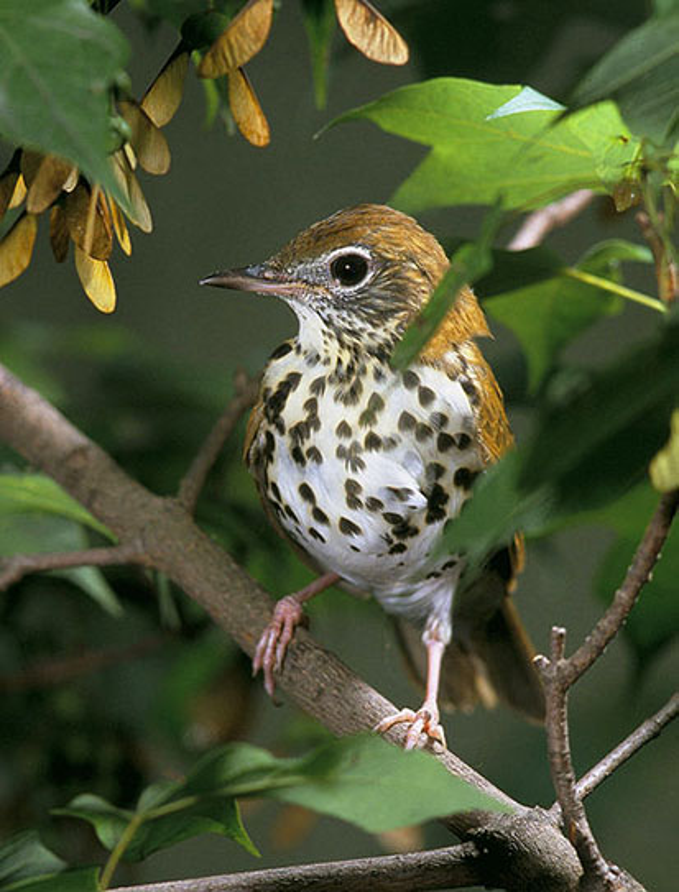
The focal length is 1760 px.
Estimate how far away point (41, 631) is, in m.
0.527
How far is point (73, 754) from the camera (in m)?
0.497
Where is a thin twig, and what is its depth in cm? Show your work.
Location: (572, 672)
Edges: (586, 873), (665, 495)
Size in the image = √((665 - 586)² + (873 - 495)²) = 386 px
Physical size ≈ 6.9 cm
Depth = focal length × physical size / size in the image = 1760 × 6.9 / 386 = 31.5 cm
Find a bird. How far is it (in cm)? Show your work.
Location: (383, 460)
Edges: (324, 219), (443, 741)
Size in the image = √((443 - 324)² + (741 - 219)²) = 535 px
Physical size ≈ 13.1 cm
Depth = focal length × physical size / size in the image = 1760 × 13.1 / 535 = 43.1 cm
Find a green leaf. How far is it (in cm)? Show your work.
Location: (497, 147)
Edges: (336, 120), (632, 160)
Size in the image = √((632 - 336)² + (160 - 120)²) = 299 px
Physical size ≈ 5.8 cm
Depth = focal length × physical size / size in the image = 1760 × 5.8 / 299 = 34.1 cm
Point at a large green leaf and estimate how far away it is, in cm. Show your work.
Location: (300, 781)
Edges: (60, 813), (503, 807)
Size in the image = √((503 - 60)² + (813 - 807)²) = 443 px
Physical size ≈ 7.4 cm
Depth = focal length × physical size / size in the image = 1760 × 7.4 / 443 = 29.4 cm
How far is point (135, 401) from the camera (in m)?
0.541
